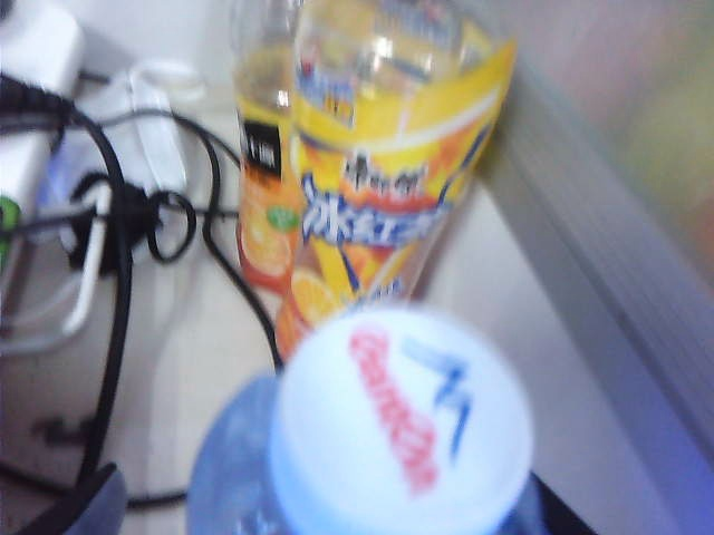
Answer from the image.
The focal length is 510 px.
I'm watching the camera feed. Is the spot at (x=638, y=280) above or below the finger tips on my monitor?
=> Above.
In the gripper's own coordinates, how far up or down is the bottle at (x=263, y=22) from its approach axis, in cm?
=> 5.7 cm up.
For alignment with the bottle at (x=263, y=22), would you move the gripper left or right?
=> Left.
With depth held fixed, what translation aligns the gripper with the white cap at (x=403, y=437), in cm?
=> 1.4 cm to the right / 3.2 cm up.
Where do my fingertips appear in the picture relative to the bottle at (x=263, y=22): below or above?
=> Below.
